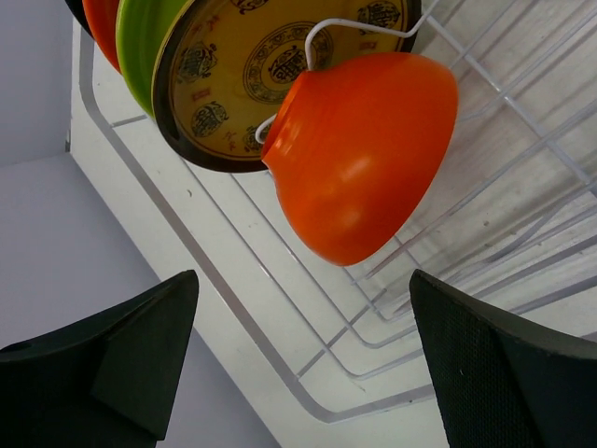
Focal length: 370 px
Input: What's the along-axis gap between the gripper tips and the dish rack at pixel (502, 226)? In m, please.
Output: 0.069 m
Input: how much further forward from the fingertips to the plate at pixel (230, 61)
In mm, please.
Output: 97 mm
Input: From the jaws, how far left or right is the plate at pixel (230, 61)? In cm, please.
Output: left by 3.6 cm
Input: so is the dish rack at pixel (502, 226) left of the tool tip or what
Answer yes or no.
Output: no
